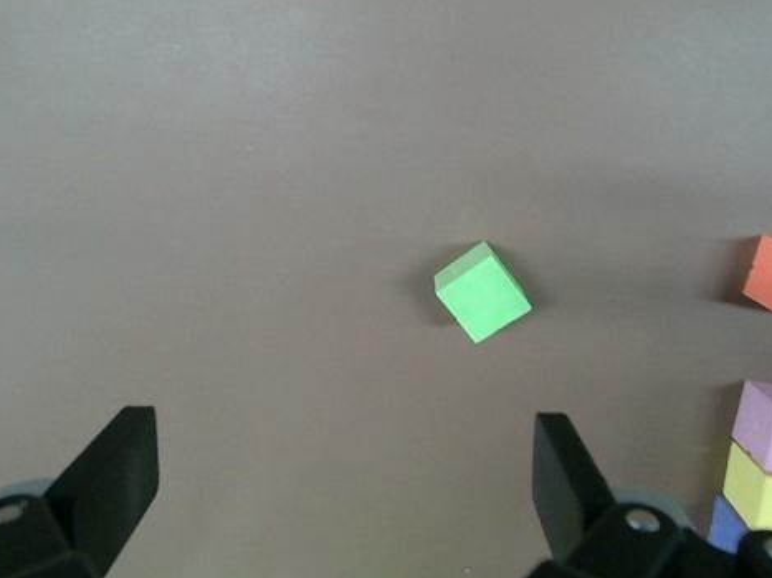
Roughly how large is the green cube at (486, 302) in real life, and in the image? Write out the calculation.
True size ~ 7.2 cm
Opposite edges: (456, 261), (504, 326)
Apparent size = sqrt((504 - 456)**2 + (326 - 261)**2) = 81 px
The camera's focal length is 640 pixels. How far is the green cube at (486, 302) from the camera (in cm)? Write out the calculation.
Depth = focal length * true size / apparent size = 640 * 7.2 / 81 = 56.9 cm
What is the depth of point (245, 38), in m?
0.595
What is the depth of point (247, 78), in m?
0.601
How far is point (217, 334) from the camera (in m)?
0.645
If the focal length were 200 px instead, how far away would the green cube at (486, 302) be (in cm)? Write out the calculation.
Depth = focal length * true size / apparent size = 200 * 7.2 / 81 = 17.8 cm
